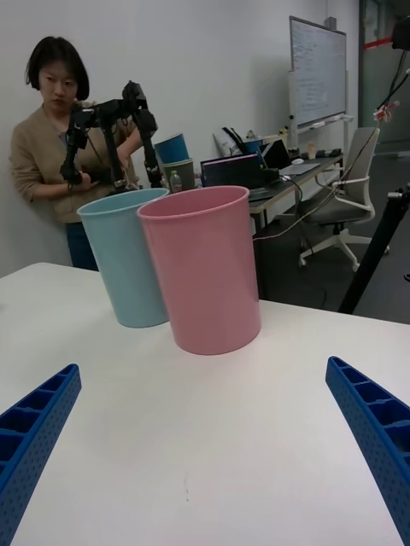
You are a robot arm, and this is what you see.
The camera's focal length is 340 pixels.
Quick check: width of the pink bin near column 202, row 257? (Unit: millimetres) Approximately 140 millimetres.
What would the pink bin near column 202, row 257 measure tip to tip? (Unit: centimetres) Around 26.6 centimetres long.
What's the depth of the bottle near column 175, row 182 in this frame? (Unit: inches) I'd say 61.8 inches.
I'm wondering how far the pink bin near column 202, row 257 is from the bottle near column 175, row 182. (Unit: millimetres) I get 1213 millimetres.
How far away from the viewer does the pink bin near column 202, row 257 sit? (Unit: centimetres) Its depth is about 43.3 centimetres.
